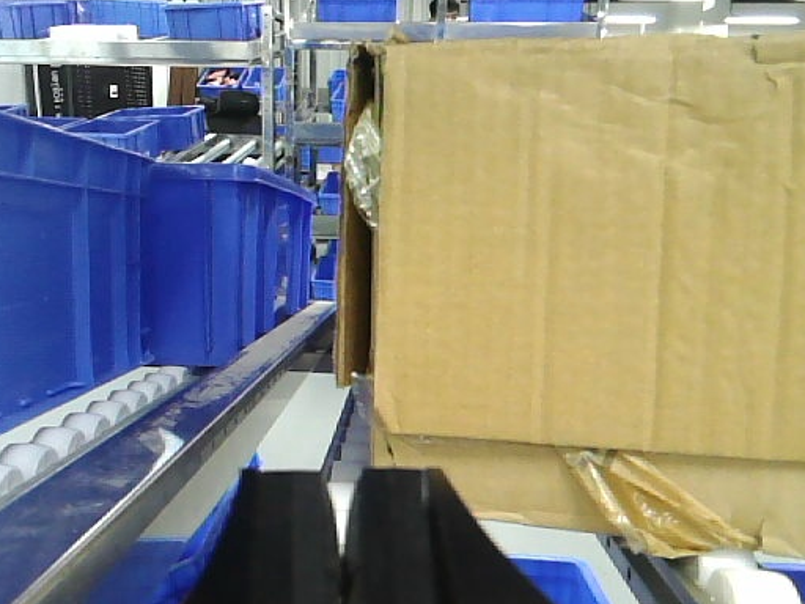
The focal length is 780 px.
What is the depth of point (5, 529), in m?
0.24
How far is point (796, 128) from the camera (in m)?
0.28
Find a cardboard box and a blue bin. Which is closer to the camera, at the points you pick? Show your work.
Cardboard box: pixel (604, 252), depth ~ 29.2 cm
Blue bin: pixel (338, 2), depth ~ 238.2 cm
Compare the depths: 29.2 < 238.2
Answer: cardboard box
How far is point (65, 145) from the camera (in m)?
0.45
